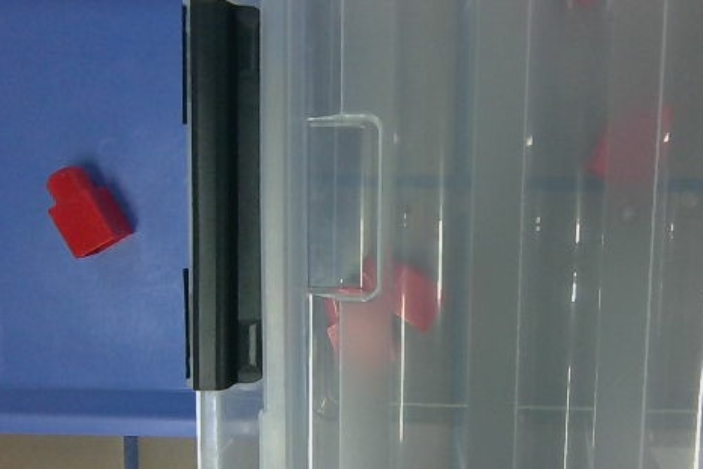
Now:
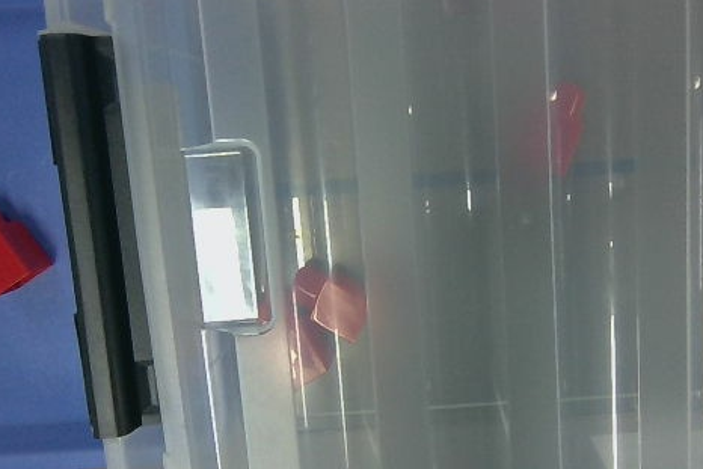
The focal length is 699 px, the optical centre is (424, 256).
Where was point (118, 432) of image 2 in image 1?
[217, 385]
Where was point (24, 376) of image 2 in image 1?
[92, 340]
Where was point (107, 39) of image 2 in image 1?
[251, 10]
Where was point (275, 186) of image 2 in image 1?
[394, 162]
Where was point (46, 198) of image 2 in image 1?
[134, 168]
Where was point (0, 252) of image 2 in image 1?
[89, 215]
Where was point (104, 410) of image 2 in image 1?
[206, 363]
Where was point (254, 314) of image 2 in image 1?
[358, 283]
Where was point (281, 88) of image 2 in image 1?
[410, 70]
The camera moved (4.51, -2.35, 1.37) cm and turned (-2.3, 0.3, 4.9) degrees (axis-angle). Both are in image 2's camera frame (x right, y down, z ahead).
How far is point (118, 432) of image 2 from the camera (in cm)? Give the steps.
In image 1: (217, 385)
Lens distortion: small
With the camera's turn undone = (217, 385) rotated by (2.3, -0.3, -4.9) degrees = (225, 374)
Shift in x = 225 - 118 = 107 px
Pixels from centre = 225 - 424 = -199 px
Depth = (focal length * move right - pixels from centre * move ahead) / shift = (699 * 4.51 - (-199) * 1.37) / 107 = (3152.49 - (-272.63)) / 107 = 3425.12 / 107 = 32.0 cm
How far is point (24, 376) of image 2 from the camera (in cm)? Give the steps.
In image 1: (92, 340)
Lens distortion: small
With the camera's turn undone = (92, 340) rotated by (2.3, -0.3, -4.9) degrees = (96, 340)
Shift in x = 96 - 24 = 72 px
Pixels from centre = 96 - 424 = -328 px
Depth = (focal length * move right - pixels from centre * move ahead) / shift = (699 * 4.51 - (-328) * 1.37) / 72 = (3152.49 - (-449.36)) / 72 = 3601.85 / 72 = 50.0 cm
